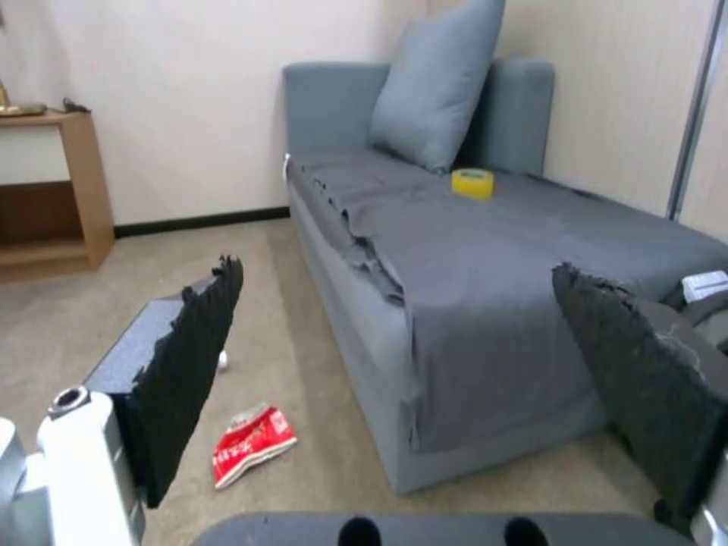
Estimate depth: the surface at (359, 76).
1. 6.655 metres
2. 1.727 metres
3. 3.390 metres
2
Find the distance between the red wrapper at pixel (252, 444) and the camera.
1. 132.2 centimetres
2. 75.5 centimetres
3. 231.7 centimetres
2
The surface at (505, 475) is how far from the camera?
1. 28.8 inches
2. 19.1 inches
1
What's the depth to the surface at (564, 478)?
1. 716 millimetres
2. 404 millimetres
1
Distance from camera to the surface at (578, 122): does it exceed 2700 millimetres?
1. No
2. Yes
1
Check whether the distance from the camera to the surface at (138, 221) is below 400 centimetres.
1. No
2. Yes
2
